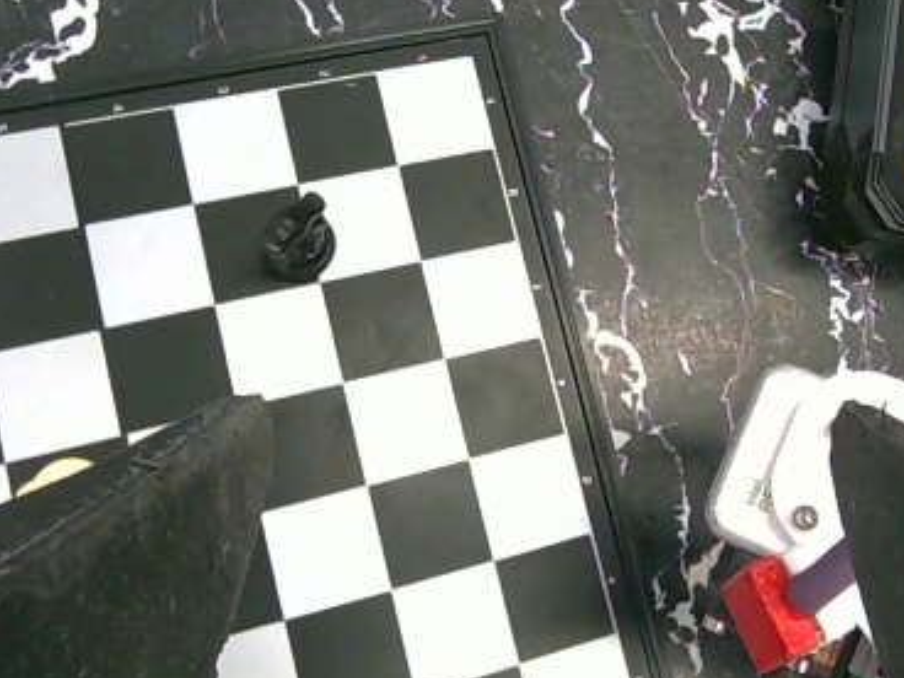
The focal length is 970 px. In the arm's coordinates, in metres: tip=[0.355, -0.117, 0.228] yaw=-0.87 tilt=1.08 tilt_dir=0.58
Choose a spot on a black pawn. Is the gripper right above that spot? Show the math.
Black pawn: at (298, 232)
Where the gripper would land: (438, 464)
Gap right in the picture ≈ -0.048 m
Gap up in the picture ≈ 0.070 m
Picture right, in the arm's axes = (cos(yaw), sin(yaw)) = (cos(-0.87), sin(-0.87)) = (0.645, -0.764)
Picture up, in the arm's axes = (-sin(yaw), cos(yaw)) = (0.764, 0.645)
Move = gap right × picture right + gap up × picture up = -0.048 × (0.645, -0.764) + 0.070 × (0.764, 0.645) = (0.023, 0.082) m
Target = tip + move = (0.355, -0.117) + (0.023, 0.082) = (0.378, -0.035) m
Length of the move = √(0.023² + 0.082²) = 0.085 m
Lined up (within 0.02 m)? 0.085 ≥ 0.02, so no
